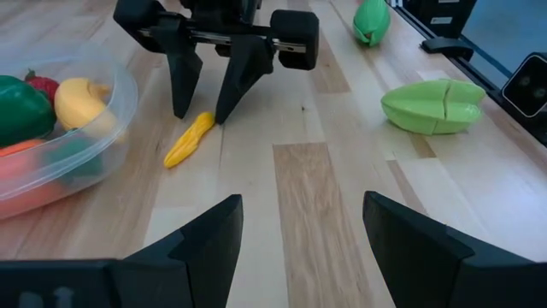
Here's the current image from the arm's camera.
Aiming the end effector at the banana at (80, 106) requires, in the camera image, a move up.
The remaining forward travel before the fingers are even with the banana at (80, 106) is 123 mm.
Along the gripper's pointing direction, the pepper at (185, 146) lies ahead of the fingertips by 121 mm.
To line up with the pepper at (185, 146), the gripper must shift left.
Taken left-right from the claw, the banana at (80, 106) is located 167 mm left.
